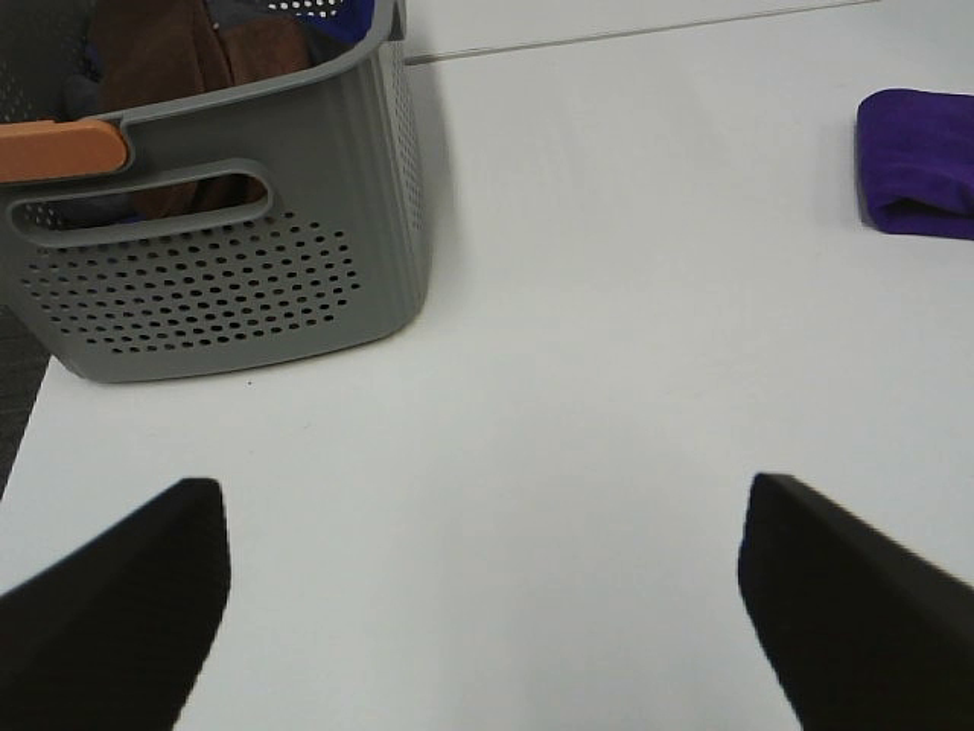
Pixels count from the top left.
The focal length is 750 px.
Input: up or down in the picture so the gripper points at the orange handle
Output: up
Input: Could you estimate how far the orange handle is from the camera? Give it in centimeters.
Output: 32.3 centimetres
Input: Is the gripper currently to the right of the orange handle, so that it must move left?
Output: yes
